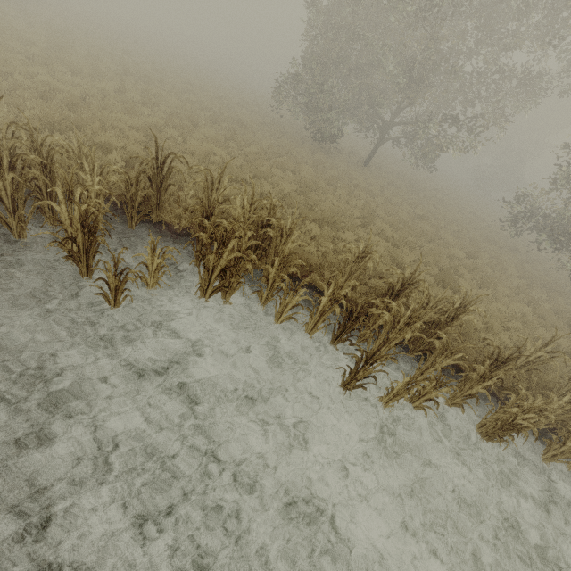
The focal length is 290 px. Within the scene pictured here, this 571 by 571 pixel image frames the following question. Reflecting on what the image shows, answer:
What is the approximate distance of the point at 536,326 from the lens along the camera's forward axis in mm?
9422

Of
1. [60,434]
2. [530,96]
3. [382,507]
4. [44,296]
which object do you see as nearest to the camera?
[60,434]

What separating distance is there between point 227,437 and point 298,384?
1.56m

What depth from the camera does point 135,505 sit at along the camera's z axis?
3.15 metres

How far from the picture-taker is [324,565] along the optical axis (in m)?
3.43

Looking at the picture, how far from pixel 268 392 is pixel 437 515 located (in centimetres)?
315

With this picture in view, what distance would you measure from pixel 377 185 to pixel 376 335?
14.0 meters

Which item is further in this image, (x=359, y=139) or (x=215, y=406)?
(x=359, y=139)

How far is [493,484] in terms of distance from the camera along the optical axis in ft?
16.7

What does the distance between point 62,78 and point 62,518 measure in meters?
15.4

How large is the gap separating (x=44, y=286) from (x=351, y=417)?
5.58m

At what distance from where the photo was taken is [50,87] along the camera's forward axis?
9.71 meters

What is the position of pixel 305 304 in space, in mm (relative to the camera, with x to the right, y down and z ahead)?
(476, 455, 6773)

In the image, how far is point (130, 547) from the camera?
2914 millimetres

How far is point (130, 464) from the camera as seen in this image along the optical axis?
3393 millimetres

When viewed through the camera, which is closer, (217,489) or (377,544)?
(217,489)

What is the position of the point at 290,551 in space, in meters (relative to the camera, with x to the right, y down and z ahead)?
(0.06, 3.16, 3.39)

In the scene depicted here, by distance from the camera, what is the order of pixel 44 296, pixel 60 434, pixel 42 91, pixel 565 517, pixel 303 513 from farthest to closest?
pixel 42 91, pixel 565 517, pixel 44 296, pixel 303 513, pixel 60 434

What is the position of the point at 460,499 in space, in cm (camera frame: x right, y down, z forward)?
(287, 350, 468)

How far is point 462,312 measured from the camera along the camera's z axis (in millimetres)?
5695

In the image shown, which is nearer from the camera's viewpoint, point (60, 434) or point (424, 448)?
point (60, 434)

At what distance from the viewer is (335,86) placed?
1842cm
